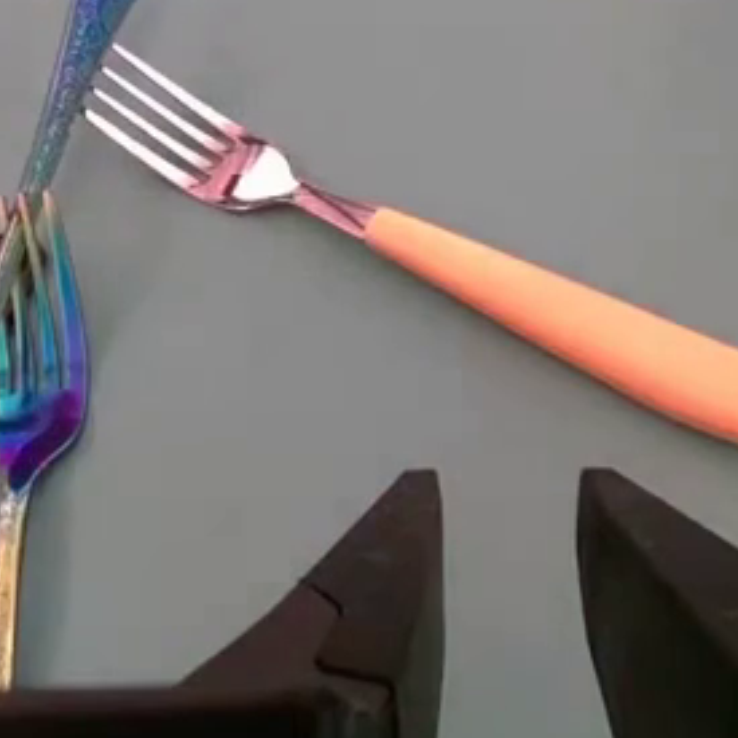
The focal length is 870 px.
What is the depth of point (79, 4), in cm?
23.5
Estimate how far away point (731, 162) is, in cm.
22.4
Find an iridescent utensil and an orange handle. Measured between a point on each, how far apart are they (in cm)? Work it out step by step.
Iridescent utensil: pixel (38, 377), depth ~ 21.1 cm
Orange handle: pixel (707, 382), depth ~ 18.7 cm
Difference in the image plane ~ 15.5 cm
Depth difference = 21.1 - 18.7 = 2.4 cm
Total distance = sqrt(difference in the image plane**2 + depth difference**2) = sqrt(15.5**2 + 2.4**2) = 15.7 cm
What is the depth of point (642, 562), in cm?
7.9
